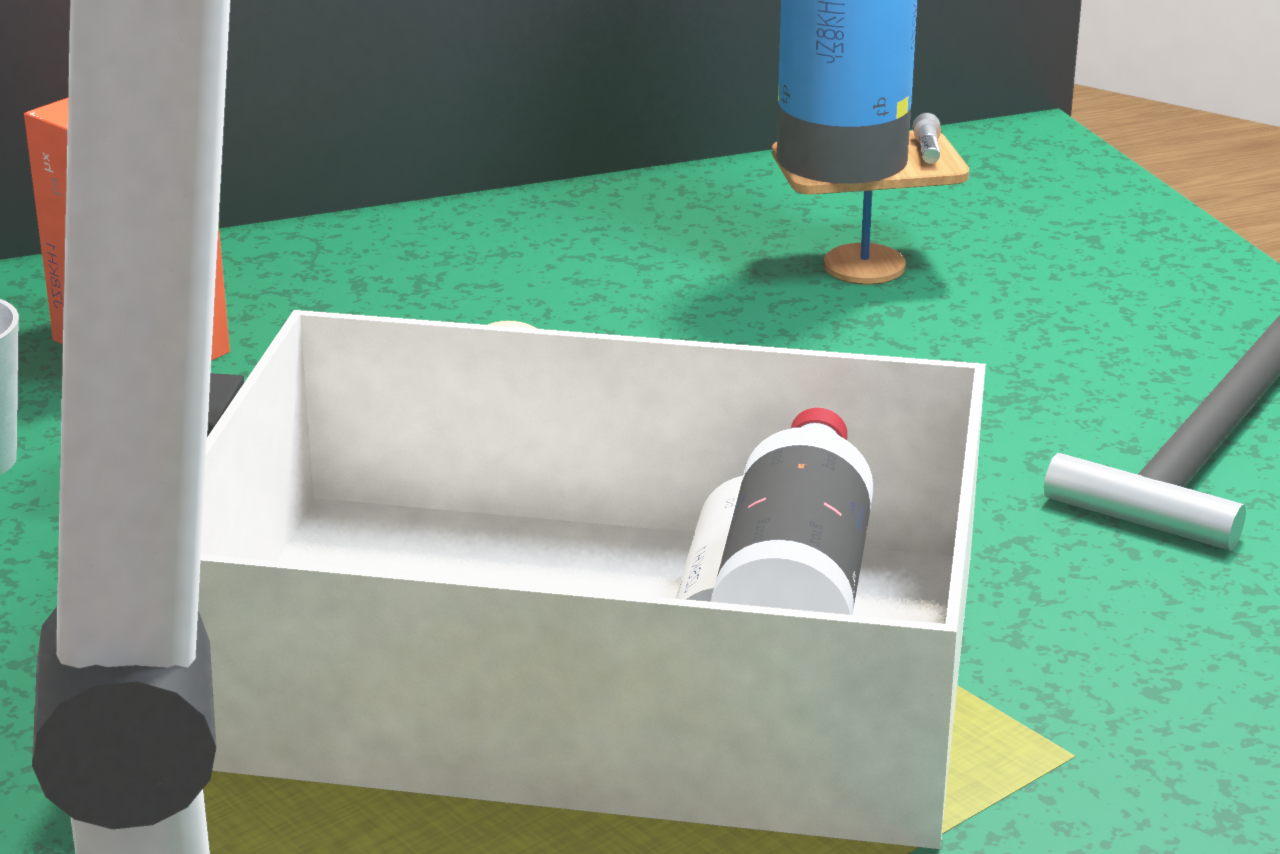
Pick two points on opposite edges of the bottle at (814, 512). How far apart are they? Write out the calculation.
Actual span ≈ 6.4 cm
Edges: (737, 500), (867, 521)
Span in pixels = √((867 - 737)² + (521 - 500)²) = 132 px
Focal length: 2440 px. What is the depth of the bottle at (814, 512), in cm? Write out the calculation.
Distance = focal length × actual span / span in pixels = 2440 × 6.4 / 132 = 118.3 cm
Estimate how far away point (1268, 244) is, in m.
3.207
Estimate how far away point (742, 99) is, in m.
1.846
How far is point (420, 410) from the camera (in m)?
1.363
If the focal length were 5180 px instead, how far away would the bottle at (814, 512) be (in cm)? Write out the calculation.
Distance = focal length × actual span / span in pixels = 5180 × 6.4 / 132 = 251.2 cm
